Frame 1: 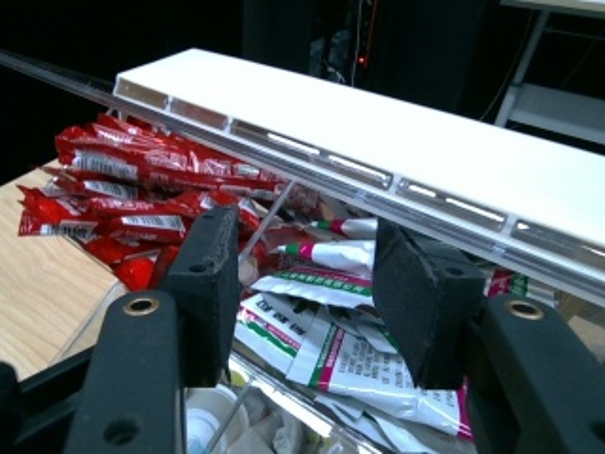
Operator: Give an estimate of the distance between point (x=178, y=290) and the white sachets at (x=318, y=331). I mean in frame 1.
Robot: Approximately 11.5 centimeters
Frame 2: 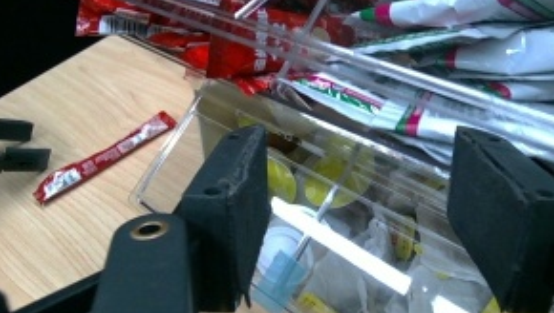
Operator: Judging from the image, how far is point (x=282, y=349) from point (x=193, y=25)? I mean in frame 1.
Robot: Approximately 138.8 centimeters
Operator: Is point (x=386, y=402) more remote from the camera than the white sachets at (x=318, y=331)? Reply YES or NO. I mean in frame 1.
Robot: NO
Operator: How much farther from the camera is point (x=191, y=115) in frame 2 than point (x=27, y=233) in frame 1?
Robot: 11.8 centimeters
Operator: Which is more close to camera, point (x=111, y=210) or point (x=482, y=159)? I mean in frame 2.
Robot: Point (x=482, y=159)
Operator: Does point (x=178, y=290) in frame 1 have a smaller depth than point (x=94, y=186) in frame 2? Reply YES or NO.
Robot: YES
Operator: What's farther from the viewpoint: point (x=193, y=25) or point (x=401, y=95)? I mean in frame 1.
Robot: Point (x=401, y=95)
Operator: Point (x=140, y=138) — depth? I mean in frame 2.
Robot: Approximately 46.2 centimeters
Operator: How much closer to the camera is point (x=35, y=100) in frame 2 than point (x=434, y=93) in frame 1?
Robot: 104.1 centimeters
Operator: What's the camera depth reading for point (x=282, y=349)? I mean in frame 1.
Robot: Approximately 16.4 centimeters
